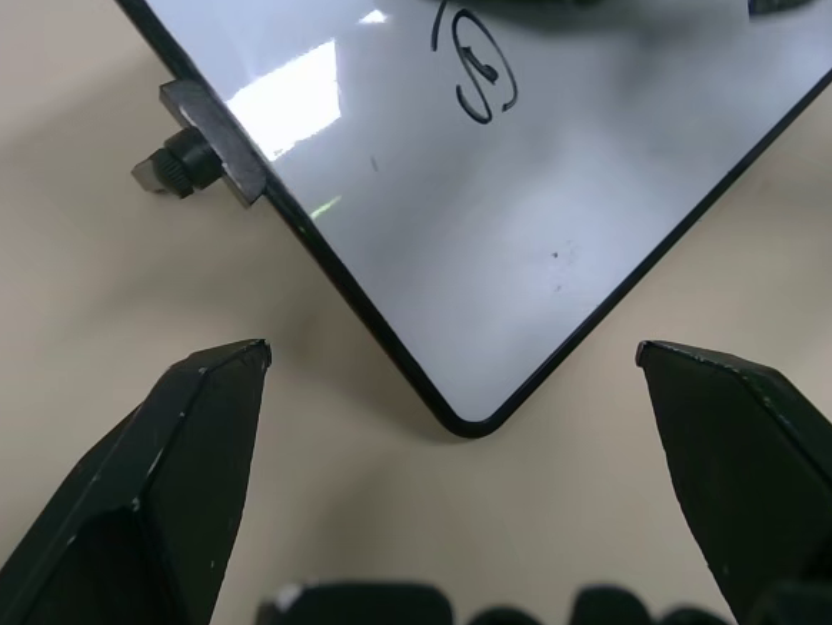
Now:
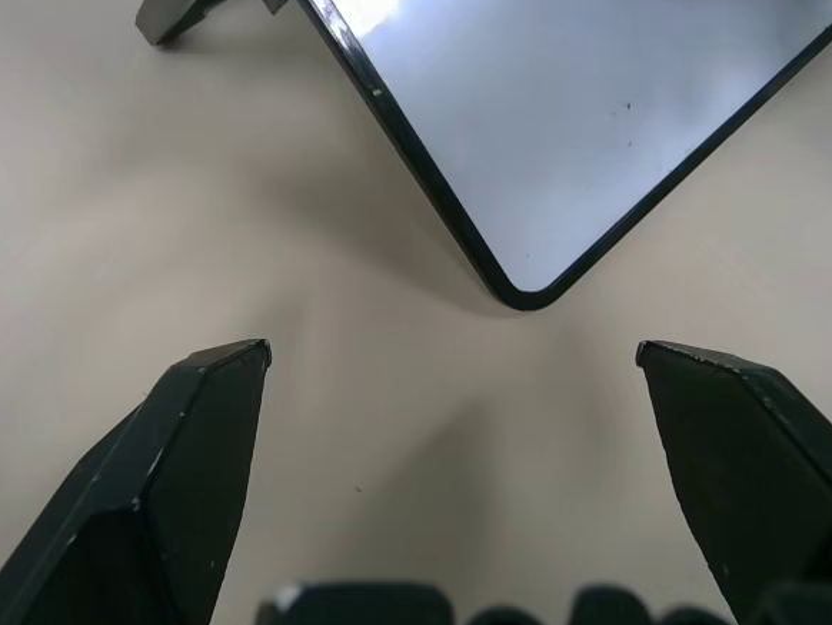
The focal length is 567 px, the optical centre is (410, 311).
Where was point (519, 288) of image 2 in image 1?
[464, 418]
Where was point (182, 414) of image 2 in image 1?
on the gripper
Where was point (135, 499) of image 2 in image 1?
on the gripper
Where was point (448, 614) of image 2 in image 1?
on the gripper
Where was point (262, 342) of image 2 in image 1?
on the gripper
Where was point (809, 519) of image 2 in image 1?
on the gripper
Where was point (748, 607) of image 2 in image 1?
on the gripper
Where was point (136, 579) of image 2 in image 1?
on the gripper
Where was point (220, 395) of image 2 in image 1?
on the gripper
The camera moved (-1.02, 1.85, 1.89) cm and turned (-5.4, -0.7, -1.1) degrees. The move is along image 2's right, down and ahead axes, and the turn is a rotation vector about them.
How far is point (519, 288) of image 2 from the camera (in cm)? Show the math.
Same point in image 1: (464, 418)
Lens distortion: small
With the camera's turn undone = (464, 418) rotated by (5.4, 0.7, 1.1) degrees = (469, 365)
Parallax in y = 365 - 288 = 77 px
Pixels from centre = 365 - 311 = 54 px
Depth = (focal length * move down - pixels from centre * move ahead) / parallax = (567 * 1.85 - 54 * 1.89) / 77 = (1048.95 - 102.06) / 77 = 946.89 / 77 = 12.3 cm
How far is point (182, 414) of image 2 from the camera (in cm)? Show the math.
Same point in image 1: it moves with the camera, so can't triangulate
Depth by eye ~ 6.8 cm
